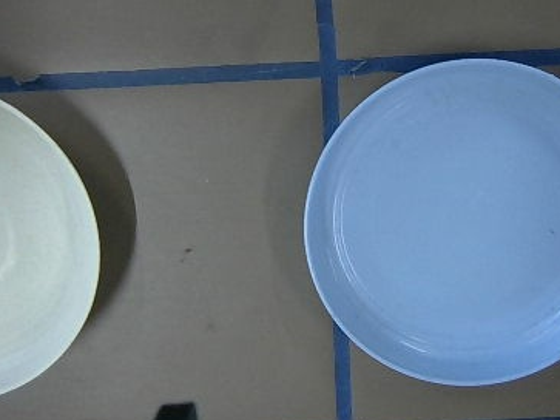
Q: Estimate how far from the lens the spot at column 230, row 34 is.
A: It's about 17.1 inches away.
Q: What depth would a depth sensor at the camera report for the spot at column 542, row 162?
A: 16.7 inches.
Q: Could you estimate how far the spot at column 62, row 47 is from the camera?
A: 17.6 inches or so.
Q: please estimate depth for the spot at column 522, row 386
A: The camera is 18.4 inches from the spot at column 522, row 386.
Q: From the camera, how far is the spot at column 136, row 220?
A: Somewhere near 18.4 inches.
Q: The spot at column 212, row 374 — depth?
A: Roughly 19.2 inches.
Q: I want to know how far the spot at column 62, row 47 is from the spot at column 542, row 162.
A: approx 11.8 inches
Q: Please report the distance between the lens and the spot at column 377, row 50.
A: Its depth is about 16.8 inches.
